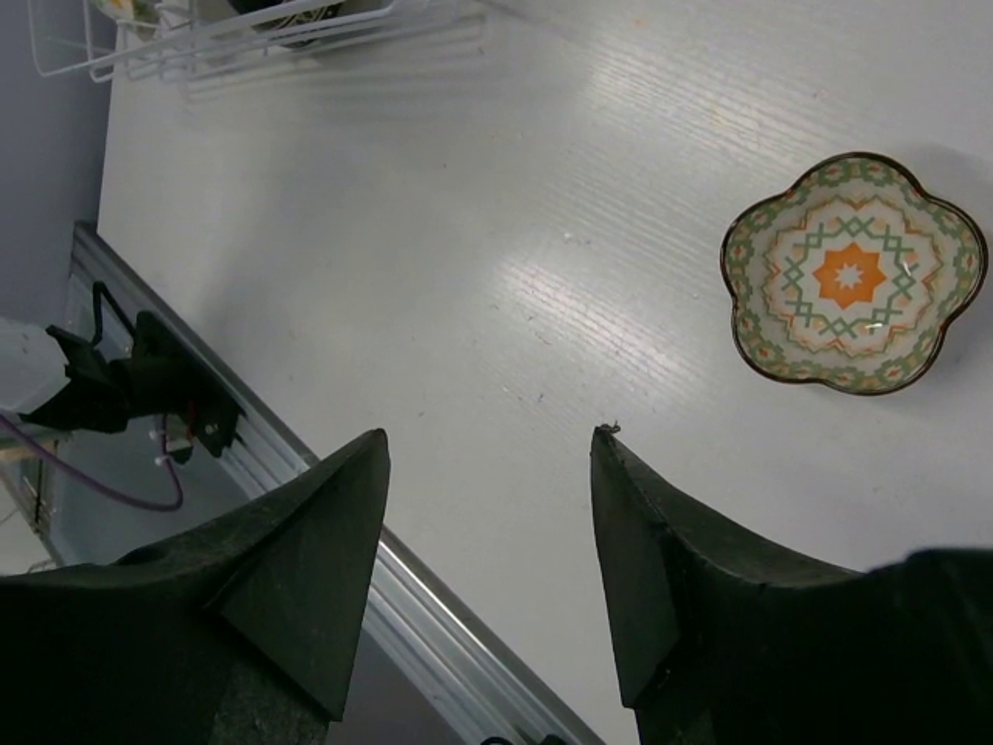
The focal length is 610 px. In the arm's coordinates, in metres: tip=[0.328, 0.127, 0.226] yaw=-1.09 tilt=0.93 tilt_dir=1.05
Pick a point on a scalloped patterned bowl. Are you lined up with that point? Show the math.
Scalloped patterned bowl: at (854, 267)
Spot straight below the gripper: (740, 359)
Offset right in the picture: about 0.052 m
Offset up in the picture: about 0.047 m
Picture right, in the arm's axes = (cos(yaw), sin(yaw)) = (cos(-1.09), sin(-1.09)) = (0.462, -0.887)
Picture up, in the arm's axes = (-sin(yaw), cos(yaw)) = (0.887, 0.462)
Move = offset right * picture right + offset up * picture up = 0.052 * (0.462, -0.887) + 0.047 * (0.887, 0.462) = (0.066, -0.024) m
Target = tip + move = (0.328, 0.127) + (0.066, -0.024) = (0.394, 0.103) m
Distance to move = sqrt(0.066^2 + (-0.024)^2) = 0.070 m
Lined up (within 0.02 m)? 0.070 >= 0.02, so no
